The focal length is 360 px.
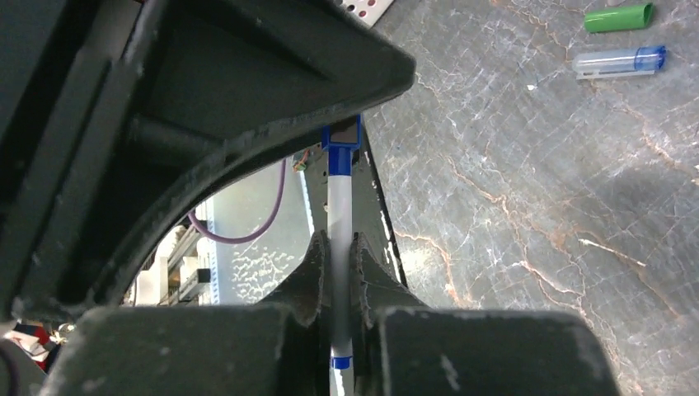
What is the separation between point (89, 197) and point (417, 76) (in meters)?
0.313

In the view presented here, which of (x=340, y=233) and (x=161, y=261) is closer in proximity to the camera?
(x=340, y=233)

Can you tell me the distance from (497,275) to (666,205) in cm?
10.5

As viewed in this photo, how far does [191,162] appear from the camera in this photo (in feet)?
0.262

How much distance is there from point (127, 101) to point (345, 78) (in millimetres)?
61

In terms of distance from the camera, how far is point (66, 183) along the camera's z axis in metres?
0.065

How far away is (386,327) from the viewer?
3.4cm

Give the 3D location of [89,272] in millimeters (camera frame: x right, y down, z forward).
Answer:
(-51, 14, 70)

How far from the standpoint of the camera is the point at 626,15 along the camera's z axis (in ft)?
0.658

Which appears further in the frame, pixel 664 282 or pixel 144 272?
pixel 144 272

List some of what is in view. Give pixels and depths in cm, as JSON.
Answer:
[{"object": "pen", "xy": [338, 207], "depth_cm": 11.7}]

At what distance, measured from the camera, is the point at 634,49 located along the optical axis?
0.640 ft

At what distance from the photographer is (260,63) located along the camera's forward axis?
0.097 metres

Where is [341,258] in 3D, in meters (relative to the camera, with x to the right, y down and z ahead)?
(-0.002, 0.019, 0.112)

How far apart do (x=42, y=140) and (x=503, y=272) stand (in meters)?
0.260

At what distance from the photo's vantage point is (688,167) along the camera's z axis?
0.595ft

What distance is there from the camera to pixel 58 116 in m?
0.068

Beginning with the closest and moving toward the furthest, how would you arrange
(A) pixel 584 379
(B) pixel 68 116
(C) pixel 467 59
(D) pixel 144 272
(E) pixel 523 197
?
(A) pixel 584 379 → (B) pixel 68 116 → (E) pixel 523 197 → (C) pixel 467 59 → (D) pixel 144 272
